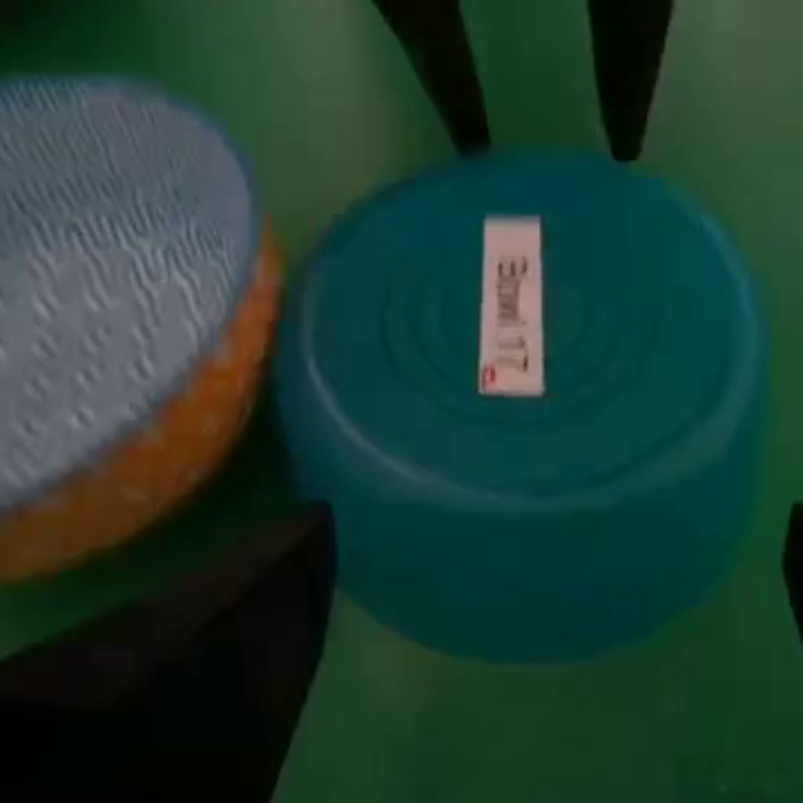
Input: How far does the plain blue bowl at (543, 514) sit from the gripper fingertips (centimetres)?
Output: 1.4
